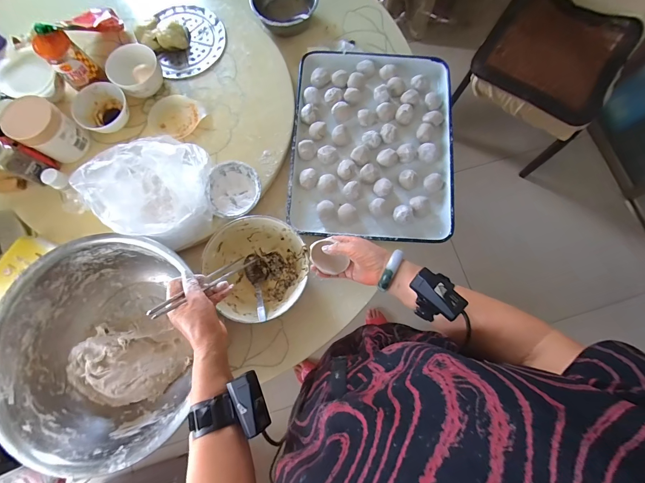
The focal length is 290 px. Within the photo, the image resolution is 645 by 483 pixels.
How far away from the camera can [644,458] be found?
0.165 meters

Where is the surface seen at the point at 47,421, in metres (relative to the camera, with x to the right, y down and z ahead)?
(-0.480, 0.315, 0.513)

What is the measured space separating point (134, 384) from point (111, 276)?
0.227 metres

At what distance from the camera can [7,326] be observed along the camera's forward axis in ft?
1.702

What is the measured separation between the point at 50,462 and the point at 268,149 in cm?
66.1

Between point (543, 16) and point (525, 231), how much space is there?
3.211ft

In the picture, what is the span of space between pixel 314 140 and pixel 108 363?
619 mm

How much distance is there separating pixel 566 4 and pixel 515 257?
3.823 ft

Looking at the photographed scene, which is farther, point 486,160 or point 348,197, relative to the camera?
point 486,160

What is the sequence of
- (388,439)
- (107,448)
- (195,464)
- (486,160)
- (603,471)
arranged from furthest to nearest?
(486,160)
(107,448)
(195,464)
(388,439)
(603,471)

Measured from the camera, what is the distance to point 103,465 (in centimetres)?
45.5

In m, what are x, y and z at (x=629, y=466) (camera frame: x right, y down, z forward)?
(0.169, 0.124, 0.163)

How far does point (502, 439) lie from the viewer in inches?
7.71

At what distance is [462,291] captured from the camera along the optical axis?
1.384ft

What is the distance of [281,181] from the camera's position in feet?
2.237

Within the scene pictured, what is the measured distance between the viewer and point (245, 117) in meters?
0.679

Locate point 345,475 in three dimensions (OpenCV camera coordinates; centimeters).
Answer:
(1.8, 17.8, 22.4)

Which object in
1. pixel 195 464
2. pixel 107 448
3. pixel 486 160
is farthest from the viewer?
pixel 486 160

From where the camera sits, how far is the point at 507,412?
0.689 feet

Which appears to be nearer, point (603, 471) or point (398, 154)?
point (603, 471)

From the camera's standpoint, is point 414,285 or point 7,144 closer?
point 414,285

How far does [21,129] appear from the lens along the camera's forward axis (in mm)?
572

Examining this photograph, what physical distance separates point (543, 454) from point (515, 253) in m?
1.796
